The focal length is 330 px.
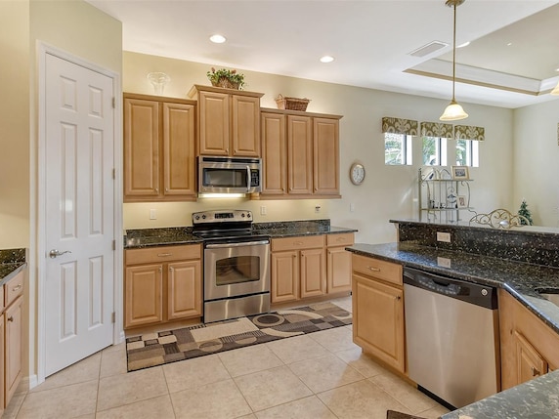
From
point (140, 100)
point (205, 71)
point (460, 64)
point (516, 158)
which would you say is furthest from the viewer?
point (516, 158)

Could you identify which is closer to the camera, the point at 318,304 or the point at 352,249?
the point at 352,249

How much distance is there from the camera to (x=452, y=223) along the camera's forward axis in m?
2.69

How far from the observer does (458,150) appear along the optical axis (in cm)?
604

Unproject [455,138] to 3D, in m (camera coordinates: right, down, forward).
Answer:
(3.09, -1.25, 5.90)

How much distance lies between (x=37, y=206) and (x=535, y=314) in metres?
2.97

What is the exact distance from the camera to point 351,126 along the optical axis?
503 cm

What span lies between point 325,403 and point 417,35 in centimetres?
346

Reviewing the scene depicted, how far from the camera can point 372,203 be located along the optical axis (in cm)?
522

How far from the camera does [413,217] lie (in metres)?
5.62

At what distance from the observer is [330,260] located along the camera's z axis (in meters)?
4.22

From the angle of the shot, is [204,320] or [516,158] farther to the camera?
[516,158]

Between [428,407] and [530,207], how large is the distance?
5.82 meters

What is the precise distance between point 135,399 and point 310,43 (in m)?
3.60

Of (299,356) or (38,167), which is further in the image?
(299,356)

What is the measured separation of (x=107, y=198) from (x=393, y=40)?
3.25 m

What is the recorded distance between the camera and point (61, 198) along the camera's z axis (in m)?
2.56

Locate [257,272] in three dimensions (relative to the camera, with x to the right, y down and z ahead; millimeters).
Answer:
(-250, 708, 3786)

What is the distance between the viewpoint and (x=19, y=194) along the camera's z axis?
2.30 metres

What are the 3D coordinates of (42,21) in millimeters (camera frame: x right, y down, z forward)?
(-1728, -1368, 2419)

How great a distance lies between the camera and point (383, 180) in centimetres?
530

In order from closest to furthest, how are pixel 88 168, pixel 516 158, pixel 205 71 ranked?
1. pixel 88 168
2. pixel 205 71
3. pixel 516 158

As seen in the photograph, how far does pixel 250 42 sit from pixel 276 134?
1088mm
